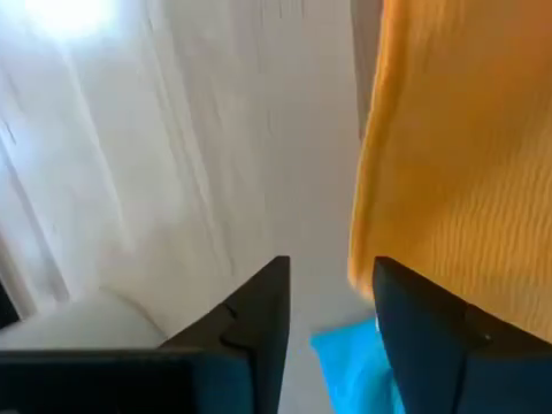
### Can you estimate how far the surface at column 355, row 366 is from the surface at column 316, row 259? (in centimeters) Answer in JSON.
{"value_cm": 4.4}

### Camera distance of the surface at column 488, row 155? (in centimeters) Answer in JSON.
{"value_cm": 10.3}

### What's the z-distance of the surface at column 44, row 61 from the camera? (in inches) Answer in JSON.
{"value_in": 7.1}

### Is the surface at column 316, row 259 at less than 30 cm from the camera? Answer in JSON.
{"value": true}

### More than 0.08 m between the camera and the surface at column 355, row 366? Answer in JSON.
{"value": true}

